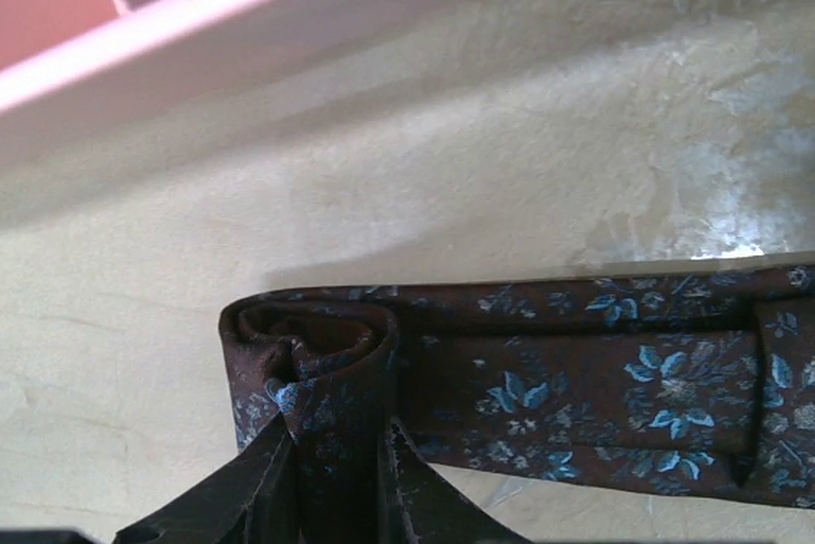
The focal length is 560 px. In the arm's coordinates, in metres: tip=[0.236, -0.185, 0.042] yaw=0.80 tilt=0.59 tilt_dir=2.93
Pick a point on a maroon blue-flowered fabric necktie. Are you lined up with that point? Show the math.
Maroon blue-flowered fabric necktie: pixel (677, 384)
Where the gripper would land: (378, 379)
Gap right in the picture ≈ 0.080 m
Gap up in the picture ≈ 0.018 m
Picture right, in the arm's axes = (cos(yaw), sin(yaw)) = (cos(0.80), sin(0.80)) = (0.697, 0.717)
Picture up, in the arm's axes = (-sin(yaw), cos(yaw)) = (-0.717, 0.697)
Move = gap right · picture right + gap up · picture up = 0.080 · (0.697, 0.717) + 0.018 · (-0.717, 0.697) = (0.043, 0.070) m
Goal = tip + move = (0.236, -0.185) + (0.043, 0.070) = (0.279, -0.115) m
Distance to move = √(0.043² + 0.070²) = 0.082 m
Lined up (within 0.02 m)? 0.082 ≥ 0.02, so no
